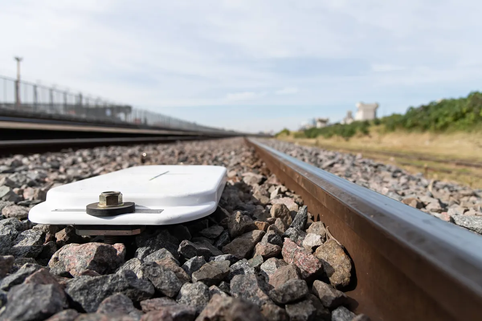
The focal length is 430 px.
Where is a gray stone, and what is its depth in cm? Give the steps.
Pixel: (106, 288)
Opposite edges: (66, 292), (152, 284)
Apparent size = √((152 - 66)² + (292 - 284)²) = 86 px
True size ≈ 8.0 cm
Depth = focal length × true size / apparent size = 430 × 8.0 / 86 = 40.0 cm
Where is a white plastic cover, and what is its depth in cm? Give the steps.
Pixel: (139, 189)
Opposite edges: (29, 211), (225, 183)
Apparent size = √((225 - 29)² + (211 - 183)²) = 198 px
True size ≈ 24.3 cm
Depth = focal length × true size / apparent size = 430 × 24.3 / 198 = 52.8 cm
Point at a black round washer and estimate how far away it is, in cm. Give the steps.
Pixel: (110, 210)
Opposite edges: (85, 210), (135, 208)
Apparent size = √((135 - 85)² + (210 - 208)²) = 50 px
True size ≈ 5.6 cm
Depth = focal length × true size / apparent size = 430 × 5.6 / 50 = 48.2 cm
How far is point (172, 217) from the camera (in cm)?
48.4
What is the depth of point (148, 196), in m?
0.516
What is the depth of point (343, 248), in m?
0.484
